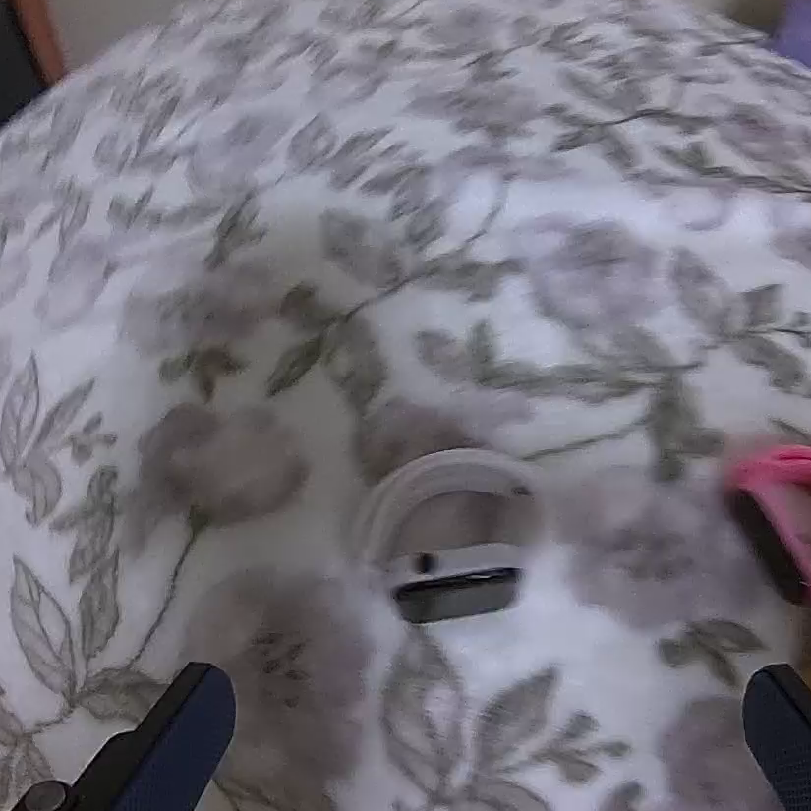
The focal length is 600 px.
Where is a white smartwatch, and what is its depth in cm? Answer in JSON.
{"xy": [446, 527], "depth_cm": 19.1}
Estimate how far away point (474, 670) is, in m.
0.175
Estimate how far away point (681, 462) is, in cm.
20.3
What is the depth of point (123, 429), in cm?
20.1
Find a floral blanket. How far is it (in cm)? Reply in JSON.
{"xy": [376, 207], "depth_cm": 24.5}
